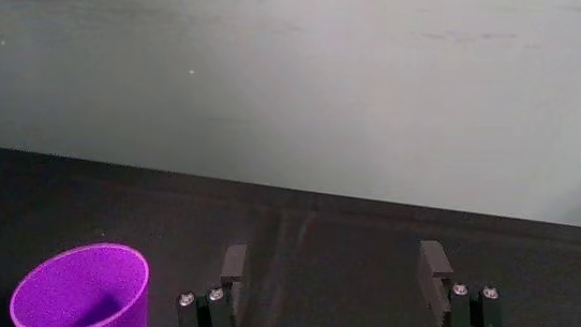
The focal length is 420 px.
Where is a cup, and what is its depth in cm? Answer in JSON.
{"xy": [80, 299], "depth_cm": 23.8}
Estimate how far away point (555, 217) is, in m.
0.729
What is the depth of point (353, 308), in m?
0.316
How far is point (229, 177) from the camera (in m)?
0.824
